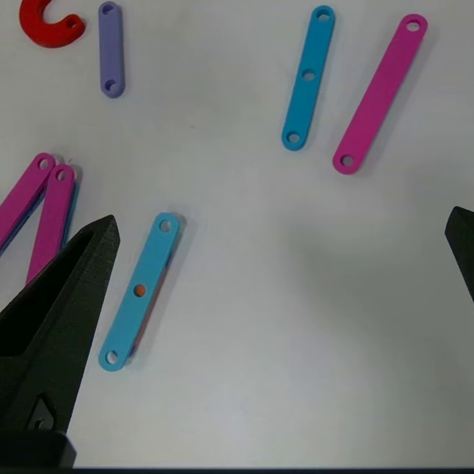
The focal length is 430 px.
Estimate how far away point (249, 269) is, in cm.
30.9
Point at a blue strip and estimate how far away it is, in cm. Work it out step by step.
Position in the image: (116, 351)
Edges: (108, 371), (173, 214)
Apparent size = √((173 - 108)² + (371 - 214)²) = 170 px
True size ≈ 11.9 cm
Depth = focal length · true size / apparent size = 430 · 11.9 / 170 = 30.1 cm
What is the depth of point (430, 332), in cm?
28.1
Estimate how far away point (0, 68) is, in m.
0.379
